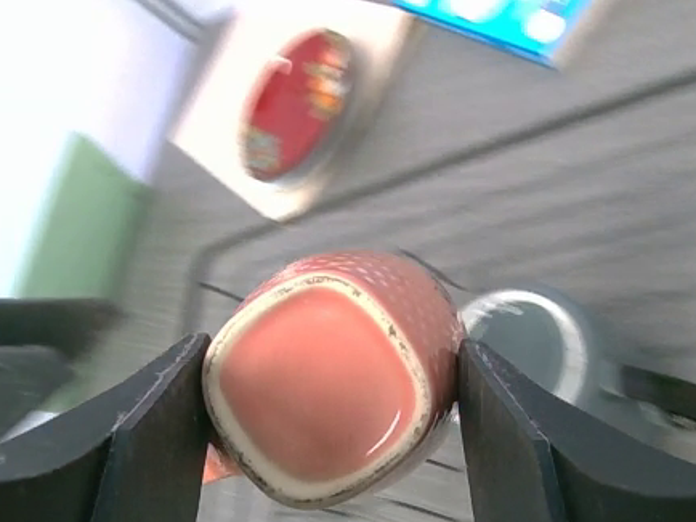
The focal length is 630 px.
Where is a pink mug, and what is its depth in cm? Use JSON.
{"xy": [327, 375], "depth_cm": 12.2}
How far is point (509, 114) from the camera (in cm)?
48.0
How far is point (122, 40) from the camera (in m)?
0.84
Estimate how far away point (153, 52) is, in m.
0.87
